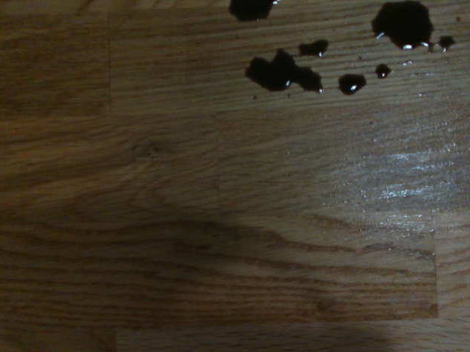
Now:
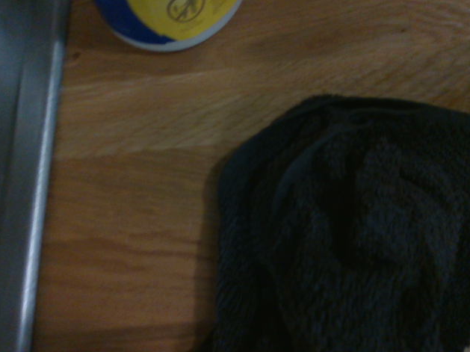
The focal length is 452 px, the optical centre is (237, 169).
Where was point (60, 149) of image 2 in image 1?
out of view
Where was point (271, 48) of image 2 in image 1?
out of view
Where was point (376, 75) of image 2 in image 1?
out of view
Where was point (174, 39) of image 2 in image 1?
out of view
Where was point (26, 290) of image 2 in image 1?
out of view
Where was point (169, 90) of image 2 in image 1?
out of view
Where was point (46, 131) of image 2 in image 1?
out of view
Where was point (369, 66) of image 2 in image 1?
out of view
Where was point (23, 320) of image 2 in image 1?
out of view
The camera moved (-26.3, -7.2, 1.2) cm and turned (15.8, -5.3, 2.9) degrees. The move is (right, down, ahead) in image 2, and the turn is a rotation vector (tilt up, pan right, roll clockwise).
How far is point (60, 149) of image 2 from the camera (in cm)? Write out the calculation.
In image 1: out of view, so can't triangulate
Estimated depth ≈ 27.2 cm
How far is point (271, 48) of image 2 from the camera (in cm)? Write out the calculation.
In image 1: out of view, so can't triangulate
Estimated depth ≈ 28.0 cm
